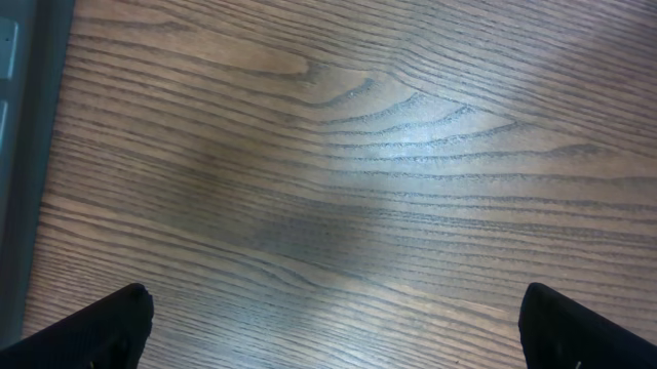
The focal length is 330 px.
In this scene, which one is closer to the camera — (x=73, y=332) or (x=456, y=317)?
(x=73, y=332)

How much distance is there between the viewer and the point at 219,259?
0.704 feet

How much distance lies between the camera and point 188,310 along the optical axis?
21.9 cm

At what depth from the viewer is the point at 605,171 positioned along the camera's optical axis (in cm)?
20.8

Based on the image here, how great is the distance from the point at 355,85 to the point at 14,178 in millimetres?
193

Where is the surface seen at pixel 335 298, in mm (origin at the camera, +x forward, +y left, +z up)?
(219, -3, -74)

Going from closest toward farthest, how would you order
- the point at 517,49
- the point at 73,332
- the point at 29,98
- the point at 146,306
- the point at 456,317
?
the point at 73,332, the point at 146,306, the point at 29,98, the point at 517,49, the point at 456,317

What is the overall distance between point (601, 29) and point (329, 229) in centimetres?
20.3

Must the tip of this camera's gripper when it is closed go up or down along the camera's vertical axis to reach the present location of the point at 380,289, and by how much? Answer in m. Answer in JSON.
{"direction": "down", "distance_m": 0.034}

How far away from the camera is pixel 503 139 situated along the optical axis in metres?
0.206

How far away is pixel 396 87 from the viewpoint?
0.201 meters

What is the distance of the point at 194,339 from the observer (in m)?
0.222

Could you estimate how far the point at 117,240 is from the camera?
0.697 ft

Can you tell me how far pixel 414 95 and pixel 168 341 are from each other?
0.743 feet

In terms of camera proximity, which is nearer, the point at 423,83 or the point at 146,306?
the point at 146,306

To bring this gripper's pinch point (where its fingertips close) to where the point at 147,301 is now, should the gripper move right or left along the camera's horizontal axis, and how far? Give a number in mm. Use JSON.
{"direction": "left", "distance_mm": 49}

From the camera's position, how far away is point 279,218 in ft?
0.693

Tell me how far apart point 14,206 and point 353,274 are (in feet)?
0.647

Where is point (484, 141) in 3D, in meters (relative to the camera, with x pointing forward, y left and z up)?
(0.206, -0.095, 0.027)

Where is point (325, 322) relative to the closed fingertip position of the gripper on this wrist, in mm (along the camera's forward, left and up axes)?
(126, 2, -57)

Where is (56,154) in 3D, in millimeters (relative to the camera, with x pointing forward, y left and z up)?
(205, 170, 20)

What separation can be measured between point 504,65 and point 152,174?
226mm

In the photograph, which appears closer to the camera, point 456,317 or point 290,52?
point 290,52

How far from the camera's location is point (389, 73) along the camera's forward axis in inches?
7.88

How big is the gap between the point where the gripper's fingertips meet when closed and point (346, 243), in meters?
0.119

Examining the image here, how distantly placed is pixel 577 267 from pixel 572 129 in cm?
9.0

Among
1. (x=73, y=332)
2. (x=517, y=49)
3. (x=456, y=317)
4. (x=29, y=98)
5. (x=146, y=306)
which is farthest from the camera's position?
(x=456, y=317)
